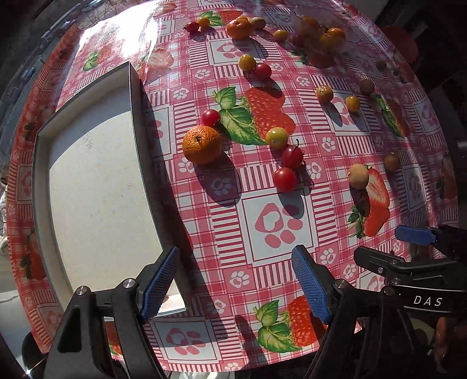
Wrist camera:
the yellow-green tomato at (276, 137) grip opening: 2.1 cm
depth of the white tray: 16.2 cm
